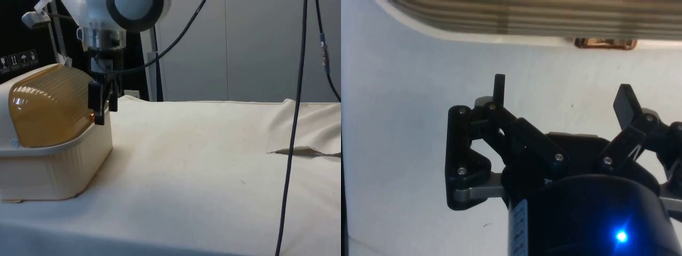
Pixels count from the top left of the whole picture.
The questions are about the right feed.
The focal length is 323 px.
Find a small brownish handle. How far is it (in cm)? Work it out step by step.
Pixel: (605, 42)
Endpoints: (574, 43), (636, 44)
Size in pixels = √((636 − 574)² + (44 − 43)²) = 62 px
Real size ≈ 7.1 cm
Distance = focal length × real size ÷ size in pixels = 323 × 7.1 ÷ 62 = 37.0 cm
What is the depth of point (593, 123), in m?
0.435
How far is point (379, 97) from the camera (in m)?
0.418
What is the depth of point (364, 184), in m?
0.490
